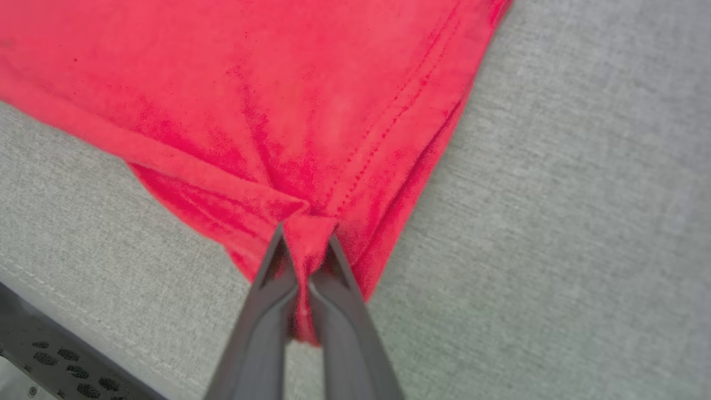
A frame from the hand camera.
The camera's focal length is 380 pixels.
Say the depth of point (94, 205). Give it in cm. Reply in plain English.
About 14.3 cm.

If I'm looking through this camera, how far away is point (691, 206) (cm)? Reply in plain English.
13.7 cm or so.

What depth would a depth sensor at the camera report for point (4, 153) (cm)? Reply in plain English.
Somewhere near 14.7 cm.

